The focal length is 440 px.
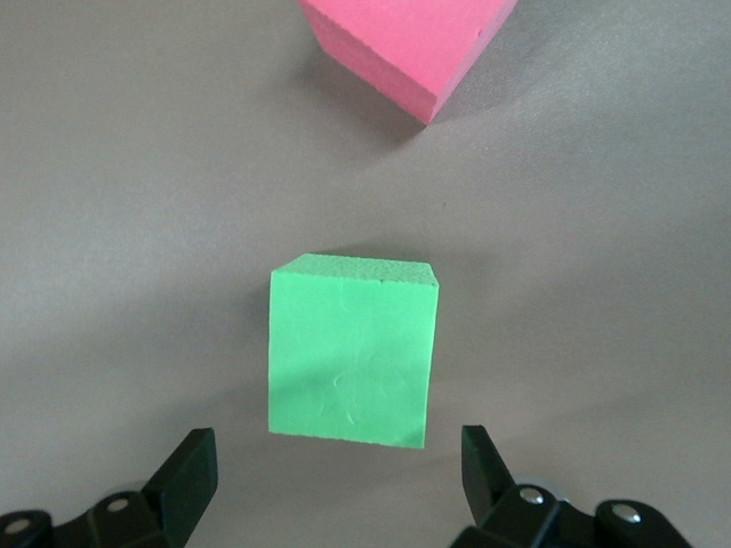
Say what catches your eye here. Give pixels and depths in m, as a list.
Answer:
- red block (404, 46): 0.138 m
- green block (353, 353): 0.149 m

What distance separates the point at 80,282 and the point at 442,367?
7.40 inches

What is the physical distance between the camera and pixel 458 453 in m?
0.22

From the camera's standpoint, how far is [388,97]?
0.20m

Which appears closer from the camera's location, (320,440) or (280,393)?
(280,393)

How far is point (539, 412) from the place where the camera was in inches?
8.53

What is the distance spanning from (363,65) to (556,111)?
0.09m

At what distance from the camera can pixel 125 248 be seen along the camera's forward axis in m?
0.22

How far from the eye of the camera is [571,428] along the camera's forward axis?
21.7 centimetres

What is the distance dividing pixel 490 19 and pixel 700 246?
0.14 meters

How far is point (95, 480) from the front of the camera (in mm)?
243

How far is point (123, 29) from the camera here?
20.1cm

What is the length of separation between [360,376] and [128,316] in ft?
0.47

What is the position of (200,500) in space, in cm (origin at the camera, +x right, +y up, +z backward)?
(-5.2, -7.0, -13.5)

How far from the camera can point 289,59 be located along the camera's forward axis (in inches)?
7.76

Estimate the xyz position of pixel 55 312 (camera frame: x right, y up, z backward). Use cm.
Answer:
(-16.3, -1.9, -22.8)

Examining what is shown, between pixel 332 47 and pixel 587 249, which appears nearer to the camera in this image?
pixel 332 47

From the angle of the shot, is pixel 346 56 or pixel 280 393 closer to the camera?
pixel 280 393
